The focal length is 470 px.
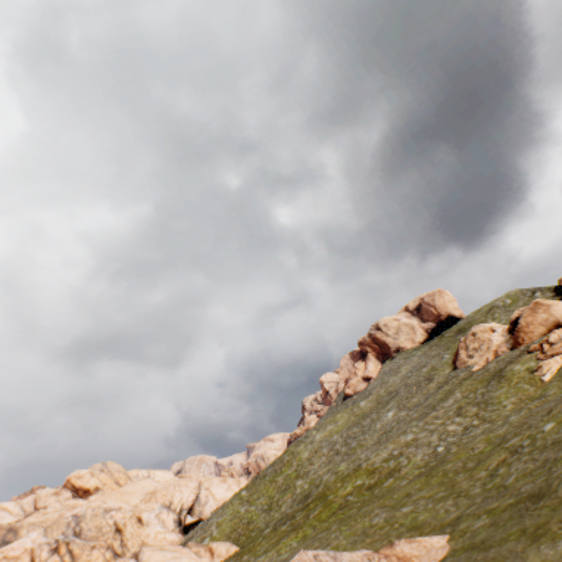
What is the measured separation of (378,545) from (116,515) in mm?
61266

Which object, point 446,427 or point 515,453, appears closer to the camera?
point 515,453

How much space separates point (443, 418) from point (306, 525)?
21.2 m

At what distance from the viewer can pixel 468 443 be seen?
41628 mm

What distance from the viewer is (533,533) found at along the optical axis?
14.0 meters

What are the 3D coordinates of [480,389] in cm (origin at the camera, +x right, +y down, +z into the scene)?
(2378, 1332, 5826)

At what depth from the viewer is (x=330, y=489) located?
53687 millimetres

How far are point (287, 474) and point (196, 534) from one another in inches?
681

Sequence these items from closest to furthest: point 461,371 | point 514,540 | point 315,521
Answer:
point 514,540, point 315,521, point 461,371

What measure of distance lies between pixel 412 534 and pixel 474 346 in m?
60.7

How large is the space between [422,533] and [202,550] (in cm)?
4527

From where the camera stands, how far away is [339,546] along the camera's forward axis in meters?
29.0

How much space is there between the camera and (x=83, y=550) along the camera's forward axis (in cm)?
6619

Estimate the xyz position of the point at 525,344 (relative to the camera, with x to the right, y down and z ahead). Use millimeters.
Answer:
(33116, 9053, 66378)

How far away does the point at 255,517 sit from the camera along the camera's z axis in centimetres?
7005

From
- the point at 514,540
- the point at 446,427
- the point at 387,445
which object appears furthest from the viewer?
the point at 387,445

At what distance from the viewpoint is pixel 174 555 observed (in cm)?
3480

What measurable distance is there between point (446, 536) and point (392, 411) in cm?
6192

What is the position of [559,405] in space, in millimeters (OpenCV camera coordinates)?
(17781, 8147, 31379)

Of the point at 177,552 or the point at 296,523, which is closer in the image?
the point at 177,552

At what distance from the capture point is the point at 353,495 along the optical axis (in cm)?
4724

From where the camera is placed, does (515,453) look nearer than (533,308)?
Yes

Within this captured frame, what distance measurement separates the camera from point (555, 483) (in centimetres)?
1761
